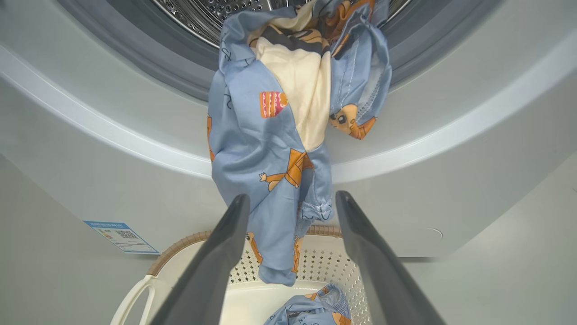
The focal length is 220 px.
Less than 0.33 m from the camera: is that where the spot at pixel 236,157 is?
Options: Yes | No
Yes
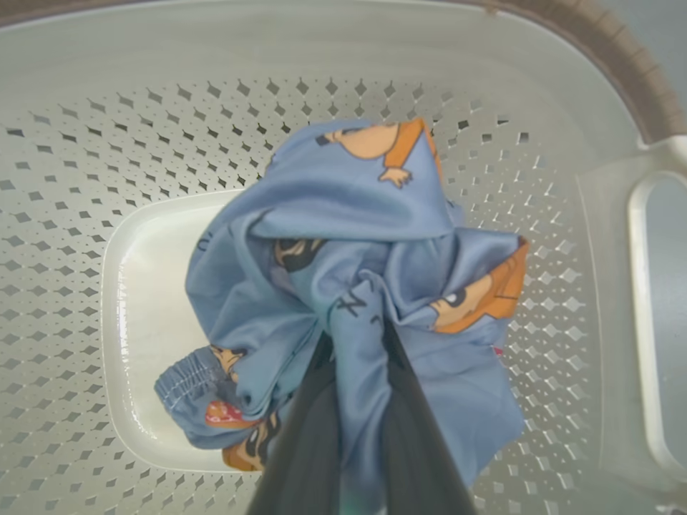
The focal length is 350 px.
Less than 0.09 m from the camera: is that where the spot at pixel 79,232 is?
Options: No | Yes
No
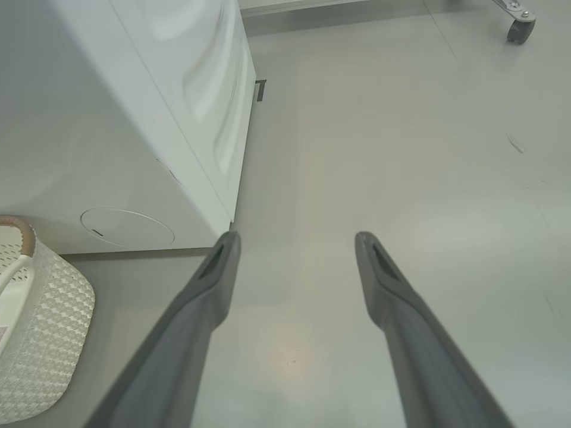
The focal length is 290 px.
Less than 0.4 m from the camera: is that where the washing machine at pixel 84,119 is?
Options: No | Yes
Yes
